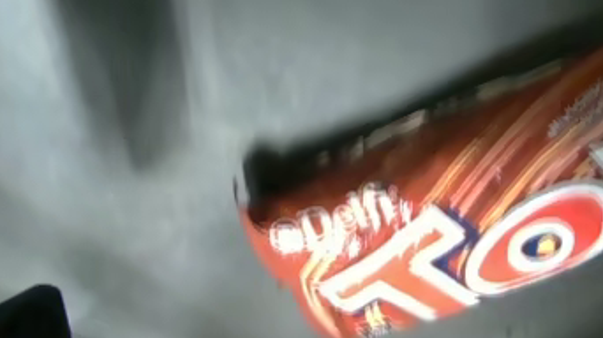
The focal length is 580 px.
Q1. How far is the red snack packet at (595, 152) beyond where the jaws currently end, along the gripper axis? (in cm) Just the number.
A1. 1.8

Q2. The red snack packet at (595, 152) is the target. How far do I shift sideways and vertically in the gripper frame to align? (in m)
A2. 0.047 right and 0.022 up

